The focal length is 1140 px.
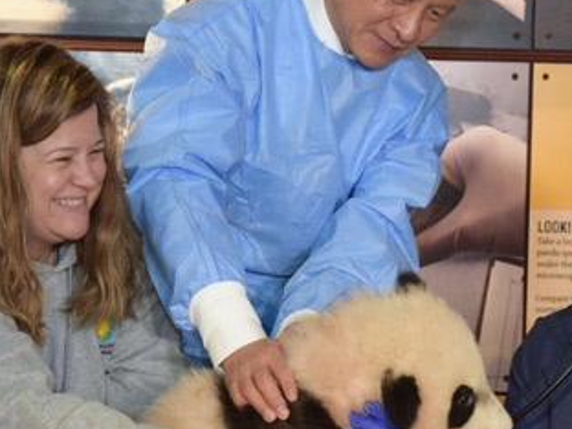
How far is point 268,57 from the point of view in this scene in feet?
7.05

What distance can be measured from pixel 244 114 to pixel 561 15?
4.52ft

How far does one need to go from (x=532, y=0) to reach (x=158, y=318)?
5.11 ft

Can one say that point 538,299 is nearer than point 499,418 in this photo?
No

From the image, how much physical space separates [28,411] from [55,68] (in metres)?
0.63

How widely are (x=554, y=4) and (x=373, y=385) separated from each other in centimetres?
186

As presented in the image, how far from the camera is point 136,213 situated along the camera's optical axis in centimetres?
203

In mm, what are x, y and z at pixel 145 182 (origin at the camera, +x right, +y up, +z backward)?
(-241, 55, -1959)

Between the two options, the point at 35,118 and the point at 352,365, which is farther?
the point at 35,118

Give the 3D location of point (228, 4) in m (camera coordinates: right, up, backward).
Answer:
(-0.11, 0.39, -2.13)

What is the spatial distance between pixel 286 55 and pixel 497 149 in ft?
3.87

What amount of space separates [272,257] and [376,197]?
0.77 feet

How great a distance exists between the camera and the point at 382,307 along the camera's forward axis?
1.69 meters

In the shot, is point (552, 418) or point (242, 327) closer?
point (242, 327)

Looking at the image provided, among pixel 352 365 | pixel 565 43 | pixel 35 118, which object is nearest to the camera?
pixel 352 365

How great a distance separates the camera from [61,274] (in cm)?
208

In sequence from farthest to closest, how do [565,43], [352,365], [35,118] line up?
[565,43] > [35,118] > [352,365]

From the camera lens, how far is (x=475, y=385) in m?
1.73

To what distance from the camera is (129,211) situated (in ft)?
7.04

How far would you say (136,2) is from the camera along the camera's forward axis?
3111 mm

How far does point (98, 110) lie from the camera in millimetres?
2060

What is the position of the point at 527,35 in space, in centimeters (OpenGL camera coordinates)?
(67, 50, -315)

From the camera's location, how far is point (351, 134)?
7.23 feet
